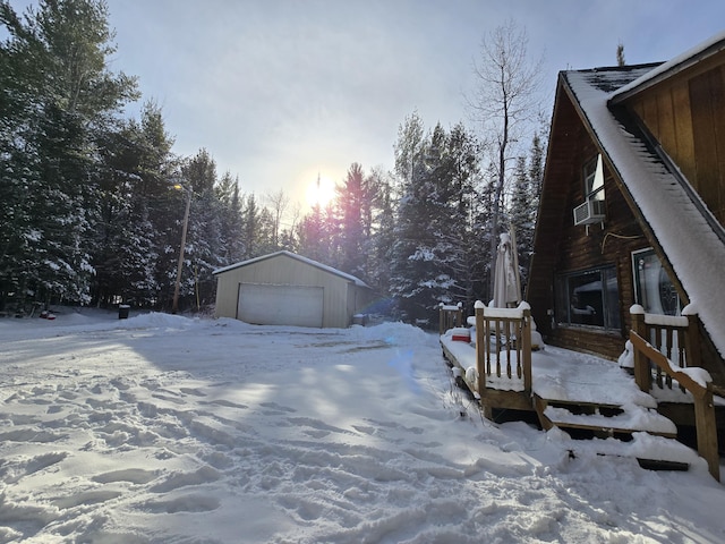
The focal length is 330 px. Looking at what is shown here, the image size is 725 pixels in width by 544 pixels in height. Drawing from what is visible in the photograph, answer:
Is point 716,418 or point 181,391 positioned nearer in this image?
point 716,418

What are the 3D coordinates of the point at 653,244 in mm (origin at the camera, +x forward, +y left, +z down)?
(3629, -3236, -309)

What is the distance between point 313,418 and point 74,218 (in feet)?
49.4

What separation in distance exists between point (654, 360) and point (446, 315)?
6.39 meters

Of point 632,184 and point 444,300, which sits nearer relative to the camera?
point 632,184

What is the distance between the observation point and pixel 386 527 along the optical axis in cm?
185

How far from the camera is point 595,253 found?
5844 mm

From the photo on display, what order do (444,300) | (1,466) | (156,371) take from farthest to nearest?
(444,300), (156,371), (1,466)

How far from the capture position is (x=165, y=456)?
2486 millimetres

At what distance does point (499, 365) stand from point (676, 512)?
66.4 inches

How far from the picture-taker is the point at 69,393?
3809 millimetres

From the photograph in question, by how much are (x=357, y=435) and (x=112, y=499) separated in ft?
5.91

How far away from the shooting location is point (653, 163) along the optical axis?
165 inches

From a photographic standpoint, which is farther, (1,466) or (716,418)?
(716,418)

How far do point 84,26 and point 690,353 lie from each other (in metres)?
23.5

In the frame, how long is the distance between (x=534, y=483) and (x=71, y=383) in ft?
17.6

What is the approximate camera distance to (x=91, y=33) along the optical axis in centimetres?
1539

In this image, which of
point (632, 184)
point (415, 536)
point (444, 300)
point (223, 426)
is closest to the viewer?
point (415, 536)

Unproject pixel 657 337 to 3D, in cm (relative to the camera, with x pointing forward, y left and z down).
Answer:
(336, -305, 67)

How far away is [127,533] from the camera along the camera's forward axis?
167 centimetres

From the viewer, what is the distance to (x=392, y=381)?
5.10 metres

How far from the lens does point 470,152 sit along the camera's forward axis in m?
17.4

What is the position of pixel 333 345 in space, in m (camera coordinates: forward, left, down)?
(9.51, 0.84, 2.13)
